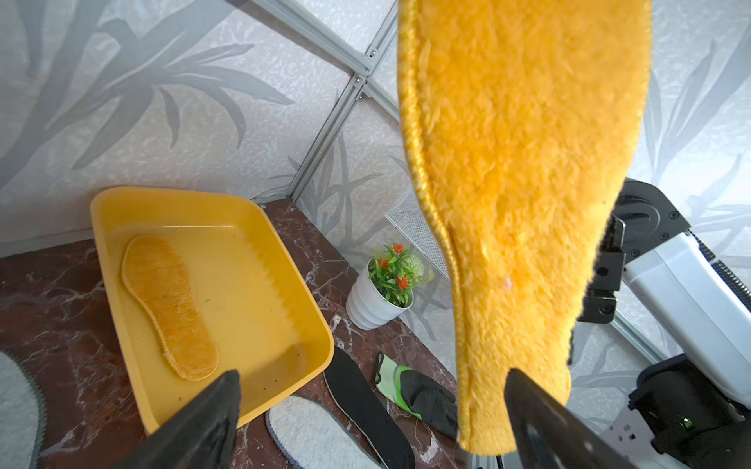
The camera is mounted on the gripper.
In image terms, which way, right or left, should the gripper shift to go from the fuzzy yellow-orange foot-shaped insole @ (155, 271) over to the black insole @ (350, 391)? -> right
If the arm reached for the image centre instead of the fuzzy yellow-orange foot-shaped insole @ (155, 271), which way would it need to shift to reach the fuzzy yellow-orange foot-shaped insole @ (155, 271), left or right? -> left
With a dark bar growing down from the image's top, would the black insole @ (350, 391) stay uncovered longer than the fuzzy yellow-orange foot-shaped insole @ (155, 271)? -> yes
